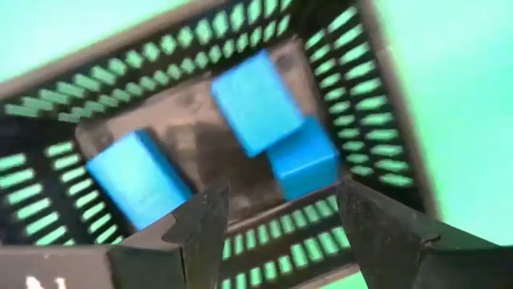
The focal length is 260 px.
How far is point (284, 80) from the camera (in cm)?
13.4
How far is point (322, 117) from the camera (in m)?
0.138
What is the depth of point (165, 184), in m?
0.117
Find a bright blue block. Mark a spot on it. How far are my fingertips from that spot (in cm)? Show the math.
Where the fingertips would meet: pixel (282, 192), depth: about 11.0 cm
Bright blue block: pixel (259, 108), depth: about 10.9 cm
Ahead = object depth - fingertip depth = 10.9 - 11.0 = -0.1 cm
Right of the fingertips: about -1.0 cm
Down from the fingertips: about -3.5 cm
Straight-line distance = sqrt(ahead^2 + right^2 + down^2) = sqrt((-0.1)^2 + (-1.0)^2 + (-3.5)^2) = 3.6 cm
